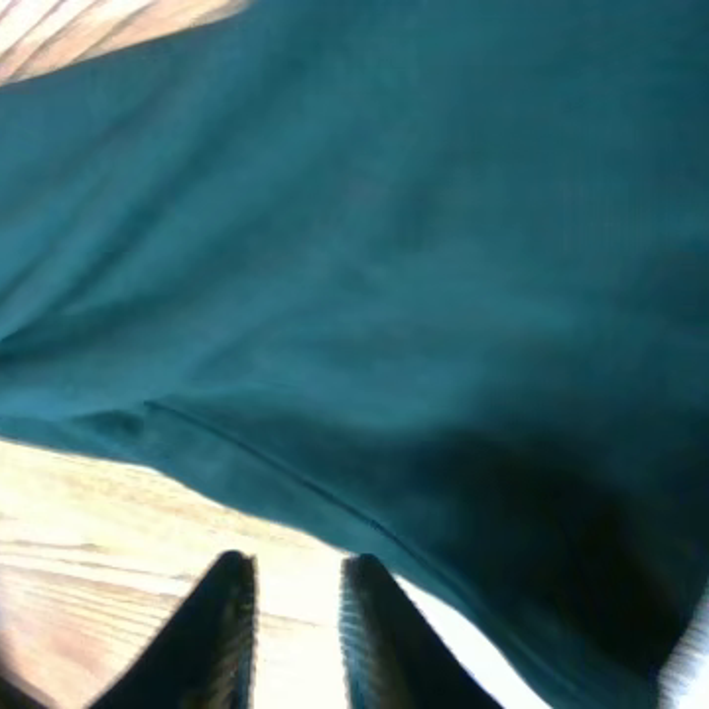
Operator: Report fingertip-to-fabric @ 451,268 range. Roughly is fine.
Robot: 79 millimetres
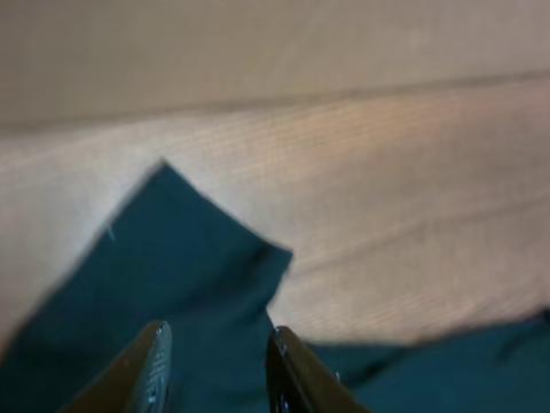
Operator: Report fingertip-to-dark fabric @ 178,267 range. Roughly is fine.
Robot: 211 millimetres
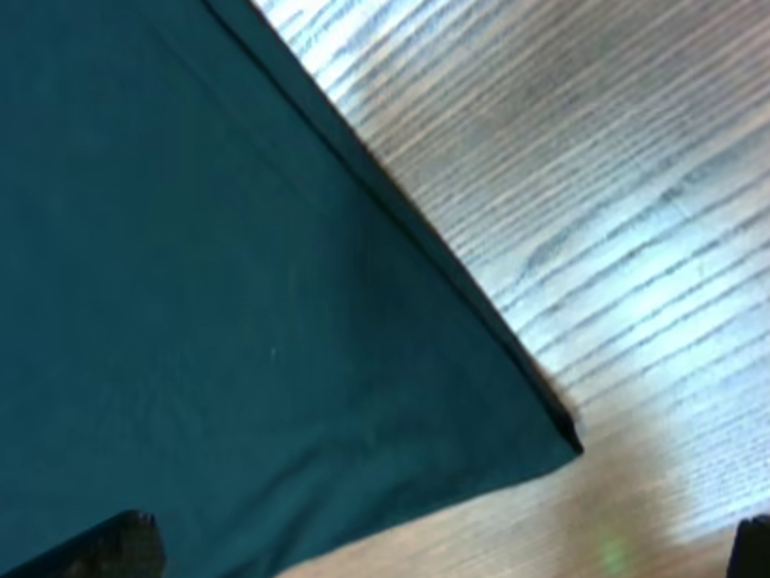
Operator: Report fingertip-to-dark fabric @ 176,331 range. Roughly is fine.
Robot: 162 millimetres
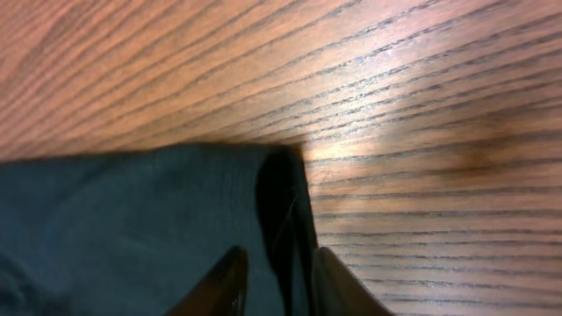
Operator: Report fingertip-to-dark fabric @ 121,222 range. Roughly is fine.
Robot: 150 millimetres
